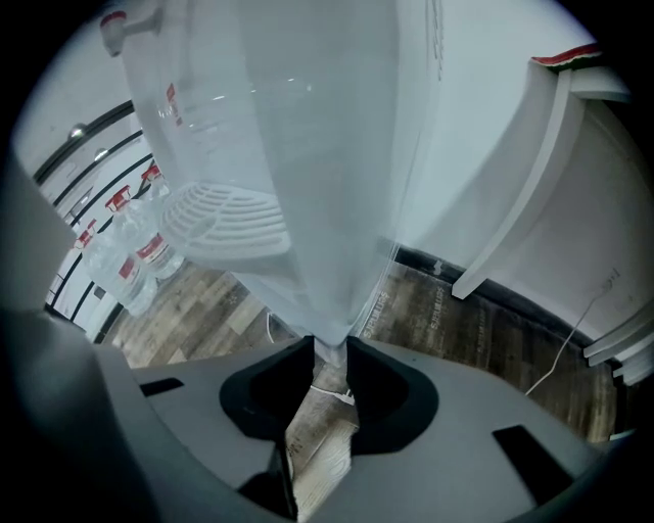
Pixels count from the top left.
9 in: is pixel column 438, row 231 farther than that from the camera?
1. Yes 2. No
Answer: 1
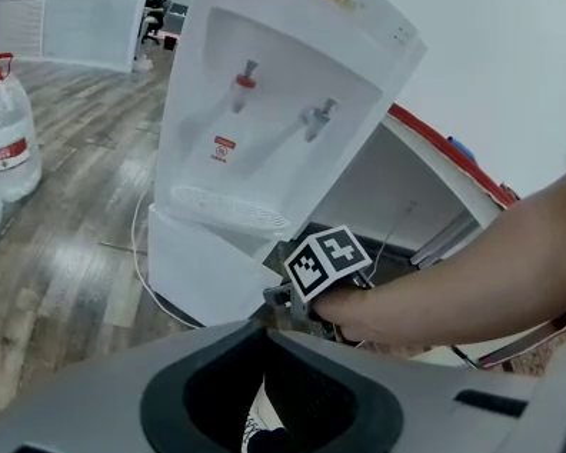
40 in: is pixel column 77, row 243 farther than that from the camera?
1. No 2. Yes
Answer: 1
